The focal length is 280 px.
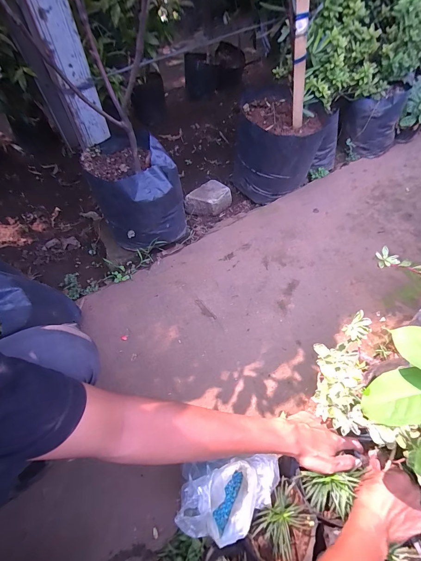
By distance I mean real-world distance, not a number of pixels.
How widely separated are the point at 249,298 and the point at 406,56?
0.833 meters

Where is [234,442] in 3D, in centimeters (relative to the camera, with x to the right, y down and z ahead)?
(3.2, 22.0, 37.6)

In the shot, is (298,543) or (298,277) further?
(298,277)

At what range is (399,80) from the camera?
847mm

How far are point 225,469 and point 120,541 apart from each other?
0.870 ft

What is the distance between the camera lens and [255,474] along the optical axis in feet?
1.343

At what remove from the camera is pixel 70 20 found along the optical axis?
520 mm

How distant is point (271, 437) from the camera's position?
1.314ft

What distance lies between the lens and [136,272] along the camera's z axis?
0.768m

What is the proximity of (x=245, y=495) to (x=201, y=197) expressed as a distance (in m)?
0.768

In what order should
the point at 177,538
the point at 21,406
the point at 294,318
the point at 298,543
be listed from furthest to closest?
the point at 294,318
the point at 177,538
the point at 298,543
the point at 21,406

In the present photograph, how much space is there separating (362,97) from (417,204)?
1.237ft

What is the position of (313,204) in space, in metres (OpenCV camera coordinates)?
(0.326, -0.241, 0.879)

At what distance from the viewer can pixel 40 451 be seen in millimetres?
270

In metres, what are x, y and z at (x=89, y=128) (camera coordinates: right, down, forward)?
(-0.288, -0.364, 0.662)

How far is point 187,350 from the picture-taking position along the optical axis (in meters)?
0.657

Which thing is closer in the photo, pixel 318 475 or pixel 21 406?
pixel 21 406

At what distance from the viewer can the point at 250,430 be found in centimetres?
39.1

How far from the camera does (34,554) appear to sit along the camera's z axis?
0.465 metres

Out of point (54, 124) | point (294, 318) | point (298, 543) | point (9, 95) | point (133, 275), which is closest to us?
point (298, 543)

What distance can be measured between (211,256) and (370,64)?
0.713m

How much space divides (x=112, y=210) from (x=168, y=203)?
133 mm

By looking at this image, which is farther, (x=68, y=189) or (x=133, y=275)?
(x=68, y=189)
